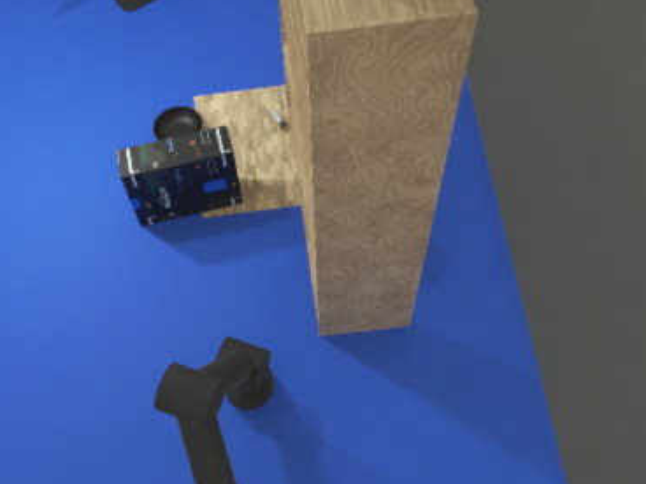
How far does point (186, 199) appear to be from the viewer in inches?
54.13

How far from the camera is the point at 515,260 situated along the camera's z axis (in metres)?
2.39

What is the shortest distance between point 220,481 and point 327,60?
51.3cm

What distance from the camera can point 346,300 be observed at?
1.20 meters

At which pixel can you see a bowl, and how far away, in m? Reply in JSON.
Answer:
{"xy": [176, 121], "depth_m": 1.527}

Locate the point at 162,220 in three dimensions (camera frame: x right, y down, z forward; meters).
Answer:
(-0.299, -0.040, 1.413)

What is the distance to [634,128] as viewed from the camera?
2.62m

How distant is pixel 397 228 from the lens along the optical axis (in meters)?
1.02

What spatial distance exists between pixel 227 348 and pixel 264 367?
0.211 ft

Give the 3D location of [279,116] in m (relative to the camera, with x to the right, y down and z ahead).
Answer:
(-0.086, -0.250, 1.518)

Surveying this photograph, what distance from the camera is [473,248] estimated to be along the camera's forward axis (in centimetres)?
138.8

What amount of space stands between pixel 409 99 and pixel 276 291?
0.64m

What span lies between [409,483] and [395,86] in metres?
0.68

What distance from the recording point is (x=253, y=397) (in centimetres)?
122.5

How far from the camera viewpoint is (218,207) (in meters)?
1.43
